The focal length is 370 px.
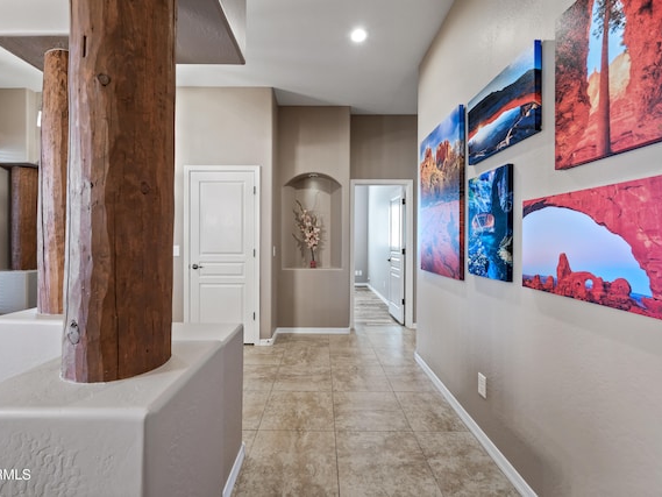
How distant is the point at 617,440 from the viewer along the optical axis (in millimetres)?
1210

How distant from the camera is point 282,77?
391 centimetres

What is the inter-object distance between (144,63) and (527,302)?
69.2 inches

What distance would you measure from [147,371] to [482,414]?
1.91 metres

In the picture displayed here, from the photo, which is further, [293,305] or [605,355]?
[293,305]

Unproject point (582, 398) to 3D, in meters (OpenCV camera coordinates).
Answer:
(0.90, 0.54, 1.37)

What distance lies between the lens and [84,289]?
3.28 feet

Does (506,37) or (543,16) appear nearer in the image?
(543,16)

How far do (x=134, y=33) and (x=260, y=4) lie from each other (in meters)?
2.08

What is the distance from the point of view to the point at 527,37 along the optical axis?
5.71 ft

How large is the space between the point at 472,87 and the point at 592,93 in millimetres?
1156

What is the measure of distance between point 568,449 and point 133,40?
2022 mm

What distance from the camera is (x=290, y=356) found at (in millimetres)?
3805

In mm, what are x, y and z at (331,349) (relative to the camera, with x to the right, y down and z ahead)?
(-4, 1108, 4064)

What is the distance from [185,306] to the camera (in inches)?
164

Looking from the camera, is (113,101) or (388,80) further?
(388,80)

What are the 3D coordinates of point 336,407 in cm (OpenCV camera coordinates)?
(4, 113, 264)

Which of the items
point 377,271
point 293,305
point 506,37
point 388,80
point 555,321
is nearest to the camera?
point 555,321

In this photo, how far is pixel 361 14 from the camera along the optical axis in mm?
2848

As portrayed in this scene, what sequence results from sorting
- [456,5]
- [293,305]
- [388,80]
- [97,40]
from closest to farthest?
[97,40], [456,5], [388,80], [293,305]

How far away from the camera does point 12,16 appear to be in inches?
69.7

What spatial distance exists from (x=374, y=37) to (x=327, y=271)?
2669mm

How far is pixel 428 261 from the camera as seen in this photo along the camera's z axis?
315 centimetres
